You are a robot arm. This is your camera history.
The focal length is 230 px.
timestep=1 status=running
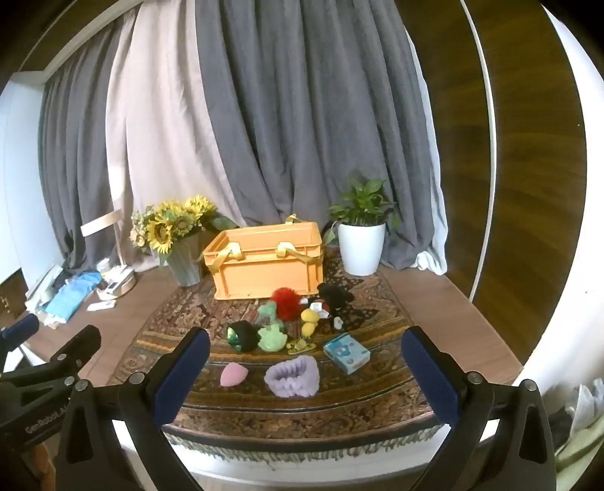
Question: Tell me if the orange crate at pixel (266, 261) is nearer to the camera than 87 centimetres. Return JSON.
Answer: {"result": true}

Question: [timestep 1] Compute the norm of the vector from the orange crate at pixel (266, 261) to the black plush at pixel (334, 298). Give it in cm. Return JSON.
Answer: {"result_cm": 18.2}

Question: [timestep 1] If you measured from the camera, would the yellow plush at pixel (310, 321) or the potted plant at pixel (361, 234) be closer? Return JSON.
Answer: {"result": "yellow plush"}

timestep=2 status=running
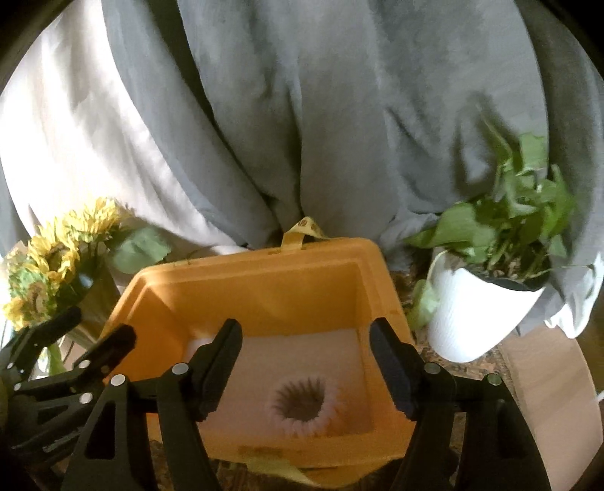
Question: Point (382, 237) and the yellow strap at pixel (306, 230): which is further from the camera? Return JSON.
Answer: {"result": "point (382, 237)"}

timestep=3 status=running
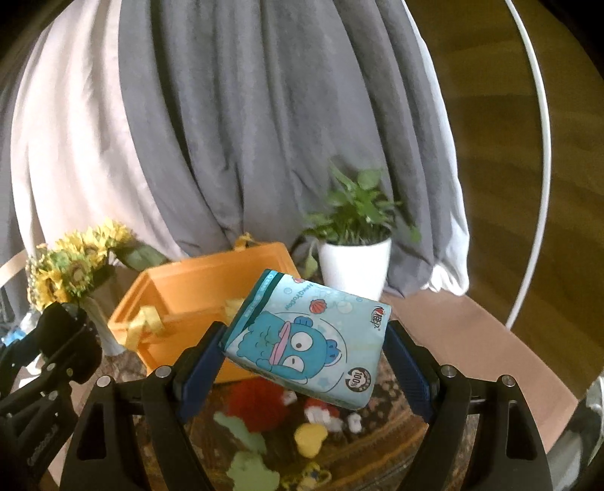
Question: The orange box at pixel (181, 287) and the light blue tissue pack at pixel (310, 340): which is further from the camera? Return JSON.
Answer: {"result": "orange box"}

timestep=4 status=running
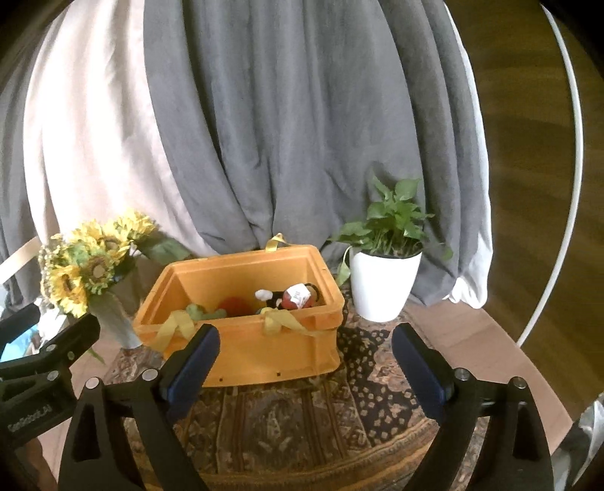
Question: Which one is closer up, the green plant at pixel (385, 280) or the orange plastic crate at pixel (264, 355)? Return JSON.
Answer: {"result": "orange plastic crate"}

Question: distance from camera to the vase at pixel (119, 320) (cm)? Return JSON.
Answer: {"result_cm": 33.0}

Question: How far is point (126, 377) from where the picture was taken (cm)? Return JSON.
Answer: {"result_cm": 30.5}

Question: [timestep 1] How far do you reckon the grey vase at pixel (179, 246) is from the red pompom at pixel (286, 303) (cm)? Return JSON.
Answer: {"result_cm": 37.2}

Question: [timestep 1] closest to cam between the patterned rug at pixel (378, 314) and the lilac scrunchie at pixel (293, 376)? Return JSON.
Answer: {"result": "lilac scrunchie"}

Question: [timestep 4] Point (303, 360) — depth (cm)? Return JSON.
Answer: {"result_cm": 33.1}

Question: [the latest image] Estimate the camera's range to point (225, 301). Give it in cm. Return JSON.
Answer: {"result_cm": 44.7}

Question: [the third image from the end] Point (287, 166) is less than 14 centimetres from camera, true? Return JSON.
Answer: {"result": false}

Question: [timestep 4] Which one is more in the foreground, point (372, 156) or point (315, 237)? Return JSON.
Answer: {"result": "point (372, 156)"}

